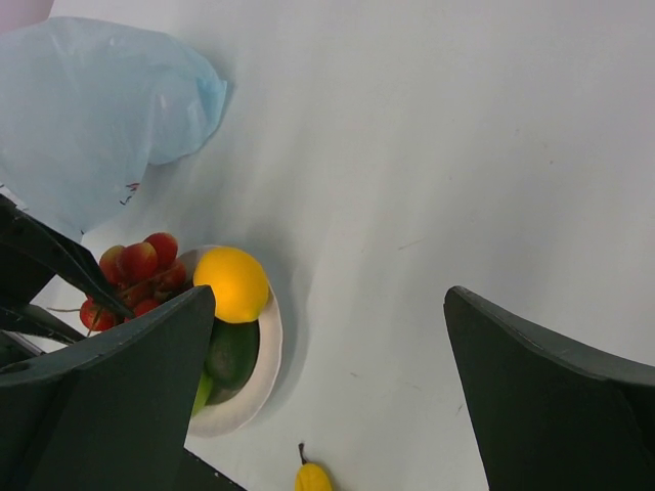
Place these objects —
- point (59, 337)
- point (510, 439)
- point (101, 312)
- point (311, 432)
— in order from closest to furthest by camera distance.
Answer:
point (510, 439)
point (59, 337)
point (101, 312)
point (311, 432)

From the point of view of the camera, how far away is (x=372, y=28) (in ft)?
1.515

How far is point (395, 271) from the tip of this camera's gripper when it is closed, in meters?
0.260

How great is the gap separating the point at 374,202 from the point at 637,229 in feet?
0.754

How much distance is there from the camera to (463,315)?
132 millimetres

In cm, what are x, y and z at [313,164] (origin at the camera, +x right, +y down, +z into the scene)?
(-2.1, -9.7, 46.4)

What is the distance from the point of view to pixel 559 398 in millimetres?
76

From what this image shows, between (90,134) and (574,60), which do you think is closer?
(574,60)

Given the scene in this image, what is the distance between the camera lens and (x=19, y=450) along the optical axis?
0.061 metres

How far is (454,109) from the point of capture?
0.402m

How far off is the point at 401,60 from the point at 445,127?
0.098m

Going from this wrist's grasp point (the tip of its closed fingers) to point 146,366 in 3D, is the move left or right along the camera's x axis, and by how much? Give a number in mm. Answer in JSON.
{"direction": "left", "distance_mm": 44}

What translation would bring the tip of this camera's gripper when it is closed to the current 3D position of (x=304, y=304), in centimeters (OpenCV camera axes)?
(-2.9, 4.5, 29.0)

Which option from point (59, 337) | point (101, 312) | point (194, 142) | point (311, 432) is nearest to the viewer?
point (59, 337)

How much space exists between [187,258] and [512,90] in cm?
38.9

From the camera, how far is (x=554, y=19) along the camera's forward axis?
376mm

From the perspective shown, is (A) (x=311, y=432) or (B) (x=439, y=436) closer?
(B) (x=439, y=436)

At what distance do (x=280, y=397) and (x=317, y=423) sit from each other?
0.165 feet

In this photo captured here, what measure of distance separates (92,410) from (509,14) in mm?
471

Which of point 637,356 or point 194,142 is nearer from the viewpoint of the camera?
point 637,356

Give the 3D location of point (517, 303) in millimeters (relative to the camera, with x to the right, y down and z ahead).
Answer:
(162, 48, 349)

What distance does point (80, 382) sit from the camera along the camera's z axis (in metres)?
0.072

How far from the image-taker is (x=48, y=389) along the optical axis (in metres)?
0.064

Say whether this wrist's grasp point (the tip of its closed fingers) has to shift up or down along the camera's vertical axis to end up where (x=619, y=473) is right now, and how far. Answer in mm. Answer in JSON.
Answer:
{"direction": "down", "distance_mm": 20}

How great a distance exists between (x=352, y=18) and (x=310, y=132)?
0.146m

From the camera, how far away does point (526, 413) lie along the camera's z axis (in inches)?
3.51

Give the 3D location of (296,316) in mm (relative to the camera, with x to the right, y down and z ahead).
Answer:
(-39, 75, 441)
